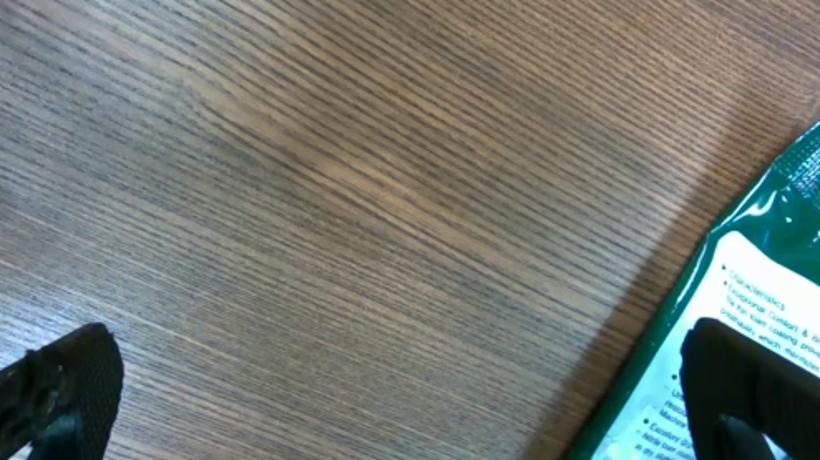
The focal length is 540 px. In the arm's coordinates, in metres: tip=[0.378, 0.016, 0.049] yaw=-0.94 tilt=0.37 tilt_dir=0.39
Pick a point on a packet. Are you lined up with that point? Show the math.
Packet: pixel (807, 271)
Spot straight below the gripper: (379, 259)
Offset right in the image ≈ 0.135 m
Offset up in the image ≈ -0.006 m
Image right, in the arm's axes = (cos(yaw), sin(yaw)) = (cos(-0.94), sin(-0.94)) = (0.590, -0.808)
Image up, in the arm's axes = (-sin(yaw), cos(yaw)) = (0.808, 0.590)
Move = offset right × image right + offset up × image up = 0.135 × (0.590, -0.808) + (-0.006) × (0.808, 0.590) = (0.075, -0.113) m
Goal = tip + move = (0.378, 0.016) + (0.075, -0.113) = (0.453, -0.097) m
Length of the move = √(0.075² + (-0.113)²) = 0.136 m
Lined up (within 0.02 m)? 0.136 ≥ 0.02, so no
